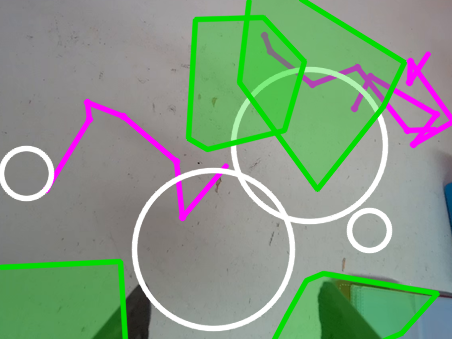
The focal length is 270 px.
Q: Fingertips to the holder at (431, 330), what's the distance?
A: 22.6 cm
